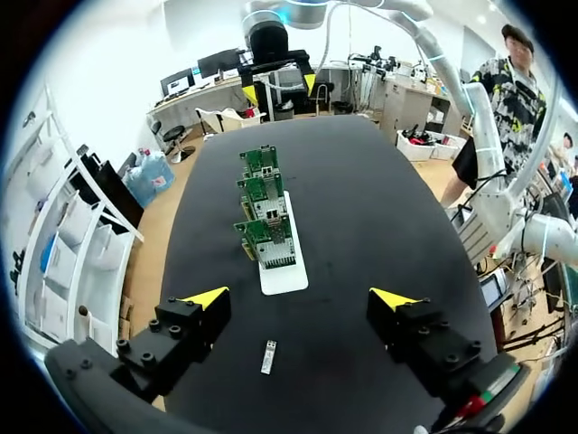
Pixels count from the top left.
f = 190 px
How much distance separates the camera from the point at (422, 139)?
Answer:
159cm.
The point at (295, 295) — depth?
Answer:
30cm.
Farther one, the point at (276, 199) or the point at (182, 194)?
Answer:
The point at (182, 194).
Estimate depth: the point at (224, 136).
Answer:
66cm.
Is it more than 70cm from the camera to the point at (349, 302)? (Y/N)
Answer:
N.
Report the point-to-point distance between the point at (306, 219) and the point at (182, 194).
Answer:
36cm.
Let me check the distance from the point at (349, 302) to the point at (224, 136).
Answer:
71cm.
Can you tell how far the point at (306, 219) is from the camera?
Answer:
40cm.
